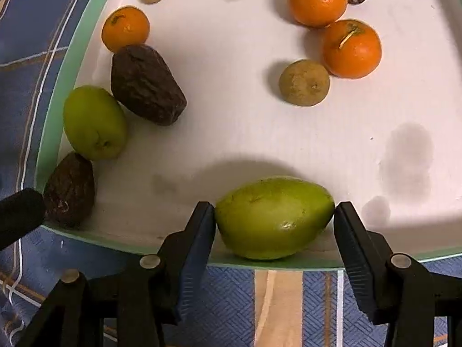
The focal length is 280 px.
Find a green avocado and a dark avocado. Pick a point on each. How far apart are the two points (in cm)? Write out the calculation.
Green avocado: pixel (272, 217), depth ≈ 10.5 cm
Dark avocado: pixel (143, 84), depth ≈ 13.8 cm
Gap in the image plane ≈ 9.2 cm
Depth gap = 13.8 - 10.5 = 3.3 cm
Total distance = sqrt(gap in the image plane^2 + depth gap^2) = sqrt(9.2^2 + 3.3^2) = 9.8 cm
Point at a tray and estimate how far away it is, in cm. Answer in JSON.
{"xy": [421, 141], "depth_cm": 14.7}
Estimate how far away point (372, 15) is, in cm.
17.5
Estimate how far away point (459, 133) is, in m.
0.147
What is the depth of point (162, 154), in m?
0.153
